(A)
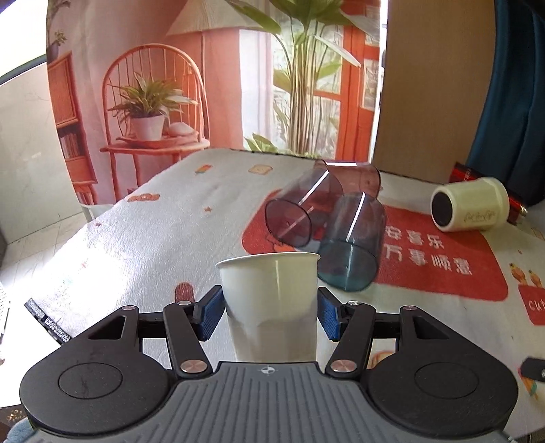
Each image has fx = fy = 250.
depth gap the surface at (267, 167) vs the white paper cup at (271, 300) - 37 cm
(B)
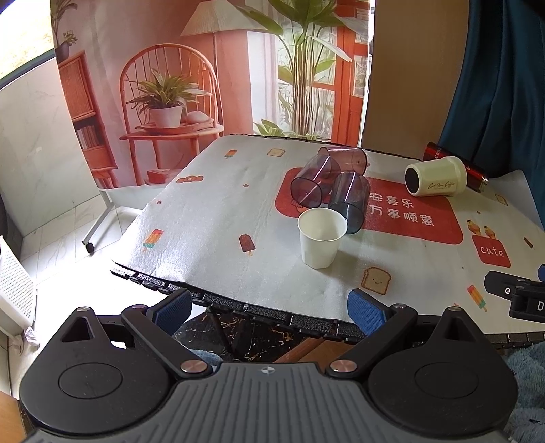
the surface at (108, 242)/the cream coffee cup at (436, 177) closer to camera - the cream coffee cup at (436, 177)
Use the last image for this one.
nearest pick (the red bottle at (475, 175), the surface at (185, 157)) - the red bottle at (475, 175)
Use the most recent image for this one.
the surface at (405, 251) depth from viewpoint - 37 cm
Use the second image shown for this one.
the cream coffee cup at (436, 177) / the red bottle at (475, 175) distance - 19 cm
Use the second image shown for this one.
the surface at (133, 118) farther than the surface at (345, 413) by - 78 cm
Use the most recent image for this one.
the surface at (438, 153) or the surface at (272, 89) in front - the surface at (438, 153)
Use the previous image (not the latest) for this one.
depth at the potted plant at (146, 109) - 68 cm
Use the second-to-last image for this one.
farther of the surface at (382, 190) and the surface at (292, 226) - the surface at (382, 190)
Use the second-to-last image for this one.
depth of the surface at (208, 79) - 61 cm
